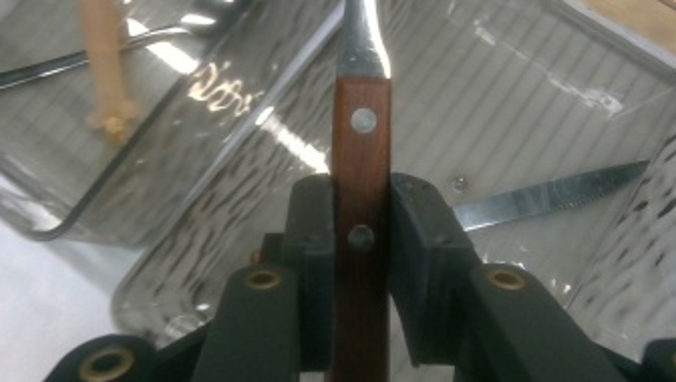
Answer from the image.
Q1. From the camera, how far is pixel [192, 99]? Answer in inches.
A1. Approximately 6.4 in

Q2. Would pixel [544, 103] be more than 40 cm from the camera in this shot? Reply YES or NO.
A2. NO

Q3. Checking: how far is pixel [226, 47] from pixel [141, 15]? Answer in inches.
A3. Approximately 4.3 in

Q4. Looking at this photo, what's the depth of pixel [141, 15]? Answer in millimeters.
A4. Approximately 237 mm

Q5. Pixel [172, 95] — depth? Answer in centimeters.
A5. Approximately 15.1 cm

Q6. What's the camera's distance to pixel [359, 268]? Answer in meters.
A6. Approximately 0.088 m

